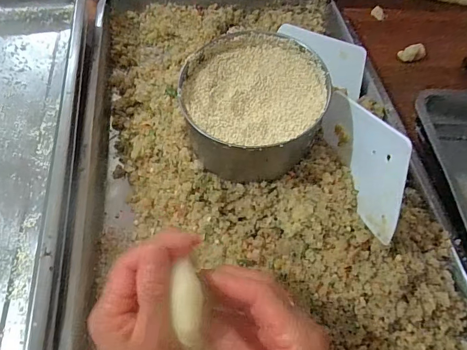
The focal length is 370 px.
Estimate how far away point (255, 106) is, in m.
0.333
